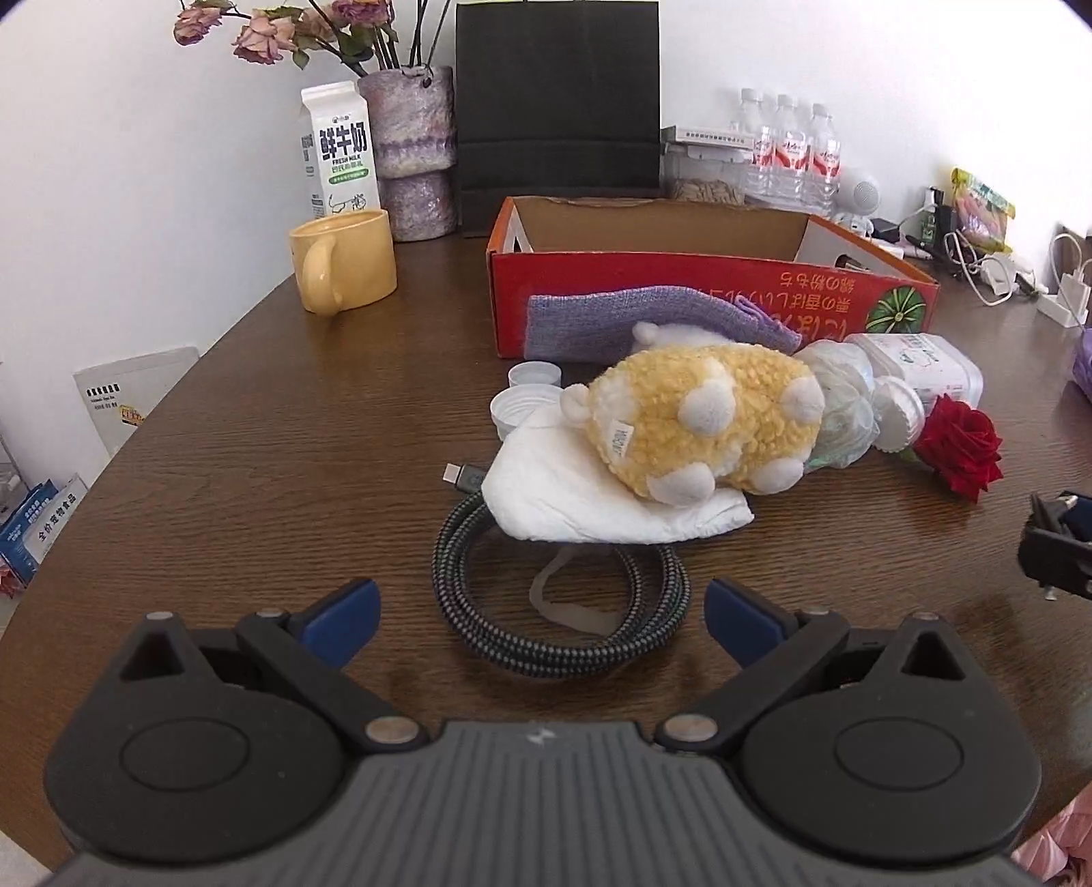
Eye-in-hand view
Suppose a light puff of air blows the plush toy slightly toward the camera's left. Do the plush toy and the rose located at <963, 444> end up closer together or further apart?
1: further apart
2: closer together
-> 1: further apart
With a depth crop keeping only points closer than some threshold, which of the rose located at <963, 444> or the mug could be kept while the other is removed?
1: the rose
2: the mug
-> 1: the rose
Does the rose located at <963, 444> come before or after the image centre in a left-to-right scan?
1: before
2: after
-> 2: after
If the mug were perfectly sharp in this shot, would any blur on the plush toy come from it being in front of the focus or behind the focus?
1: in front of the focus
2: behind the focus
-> 1: in front of the focus
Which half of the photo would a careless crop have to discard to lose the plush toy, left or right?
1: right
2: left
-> 1: right
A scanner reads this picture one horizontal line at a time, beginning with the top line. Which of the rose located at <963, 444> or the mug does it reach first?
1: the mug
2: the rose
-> 1: the mug
